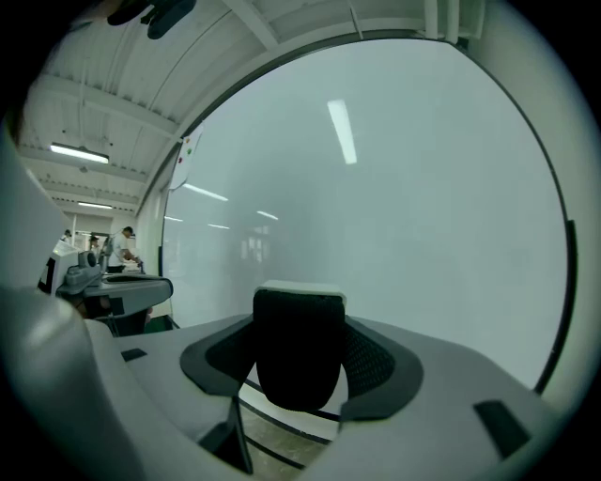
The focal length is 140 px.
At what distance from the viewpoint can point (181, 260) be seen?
1.223 ft

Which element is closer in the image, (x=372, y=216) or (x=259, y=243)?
(x=372, y=216)

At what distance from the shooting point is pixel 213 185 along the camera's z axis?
0.31 metres

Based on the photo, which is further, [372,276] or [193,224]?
[193,224]

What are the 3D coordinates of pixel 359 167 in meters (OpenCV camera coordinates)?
(0.078, -0.100, 0.168)

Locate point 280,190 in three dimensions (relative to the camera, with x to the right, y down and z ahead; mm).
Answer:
(-33, -85, 218)

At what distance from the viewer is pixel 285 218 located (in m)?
0.21

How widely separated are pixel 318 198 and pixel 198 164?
17.56 inches

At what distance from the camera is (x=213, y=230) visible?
0.29 metres

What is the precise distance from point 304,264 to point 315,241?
0.04 meters

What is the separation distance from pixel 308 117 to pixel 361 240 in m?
0.23

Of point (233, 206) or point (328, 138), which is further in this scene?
point (233, 206)

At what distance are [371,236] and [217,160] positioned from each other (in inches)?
15.95

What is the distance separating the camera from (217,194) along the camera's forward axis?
0.971 feet

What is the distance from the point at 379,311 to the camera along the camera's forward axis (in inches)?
5.77

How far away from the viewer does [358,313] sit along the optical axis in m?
0.16

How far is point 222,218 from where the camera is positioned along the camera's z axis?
279 millimetres

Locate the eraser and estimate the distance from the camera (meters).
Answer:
[298, 325], 0.087 meters
